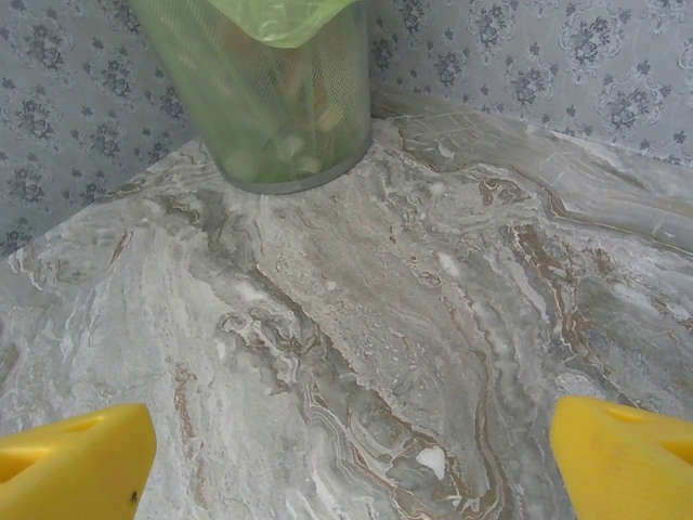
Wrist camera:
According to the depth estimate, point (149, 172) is 0.582 meters from the camera.
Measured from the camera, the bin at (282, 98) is 0.413 meters away.
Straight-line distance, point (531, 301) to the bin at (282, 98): 0.300 meters.
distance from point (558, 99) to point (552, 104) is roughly 0.010 meters
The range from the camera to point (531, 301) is 0.365 meters.
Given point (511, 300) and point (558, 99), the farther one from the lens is point (558, 99).
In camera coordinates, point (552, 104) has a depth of 0.522 meters.
